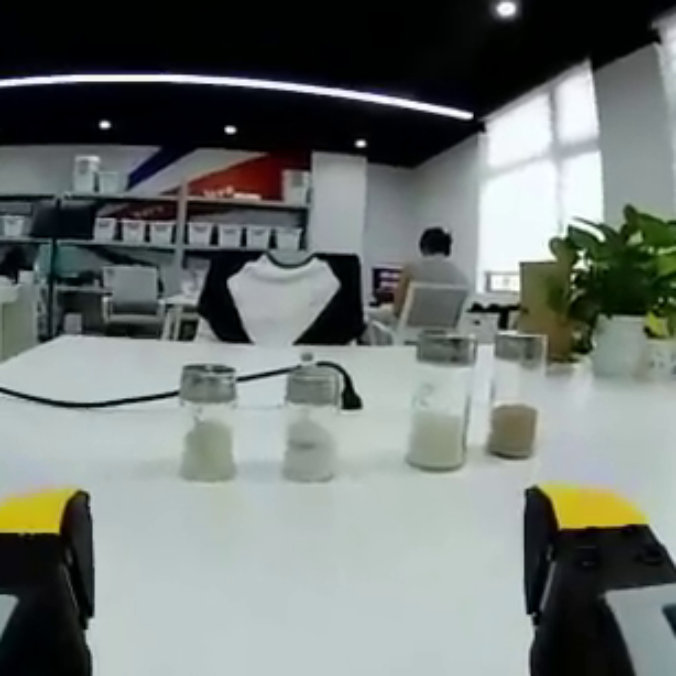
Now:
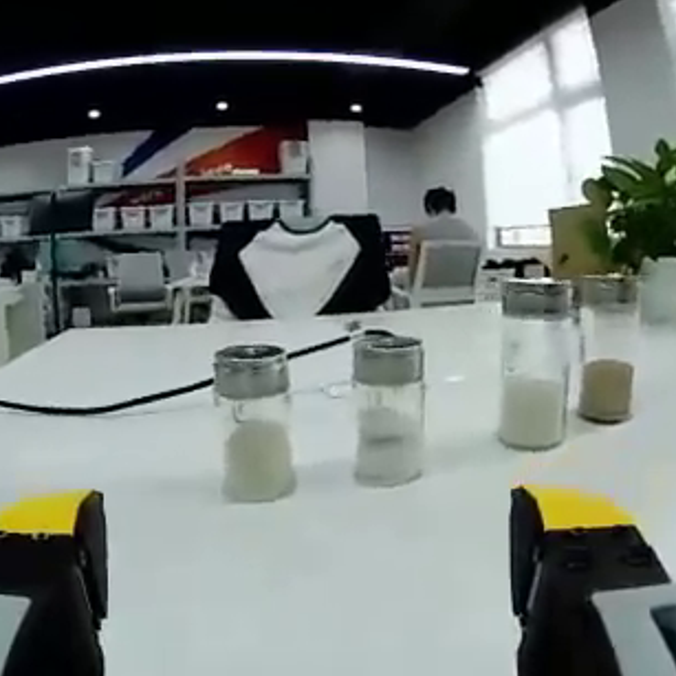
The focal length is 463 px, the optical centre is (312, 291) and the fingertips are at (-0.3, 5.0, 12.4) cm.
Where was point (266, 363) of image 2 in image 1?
[219, 377]
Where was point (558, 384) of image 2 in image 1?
[460, 419]
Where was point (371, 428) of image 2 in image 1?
[296, 437]
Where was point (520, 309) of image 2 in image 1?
[431, 357]
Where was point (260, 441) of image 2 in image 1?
[211, 438]
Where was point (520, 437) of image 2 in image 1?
[423, 458]
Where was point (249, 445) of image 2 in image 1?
[202, 440]
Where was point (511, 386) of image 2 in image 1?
[419, 417]
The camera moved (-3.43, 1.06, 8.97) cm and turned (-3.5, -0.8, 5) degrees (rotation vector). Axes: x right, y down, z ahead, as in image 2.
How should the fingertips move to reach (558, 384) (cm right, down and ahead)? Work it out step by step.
Match in image 1: (460, 419)
Lens distortion: too large to triangulate
Depth by eye ≈ 29.4 cm
Right of the camera ≈ 17.6 cm
Down from the camera ≈ 6.7 cm
From the fingertips = (right, down, depth) - fingertips = (17.6, 6.7, 29.4) - (-0.3, 5.0, 12.4) = (17.9, 1.7, 17.0) cm
Between the fingers? no
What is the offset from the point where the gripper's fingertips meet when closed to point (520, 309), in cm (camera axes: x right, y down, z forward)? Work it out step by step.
Match in image 1: (431, 357)
Lens distortion: too large to triangulate
Depth by eye ≈ 29.6 cm
Right of the camera ≈ 14.4 cm
Down from the camera ≈ 1.3 cm
From the fingertips = (right, down, depth) - fingertips = (14.4, 1.3, 29.6) - (-0.3, 5.0, 12.4) = (14.7, -3.7, 17.2) cm
Between the fingers? no
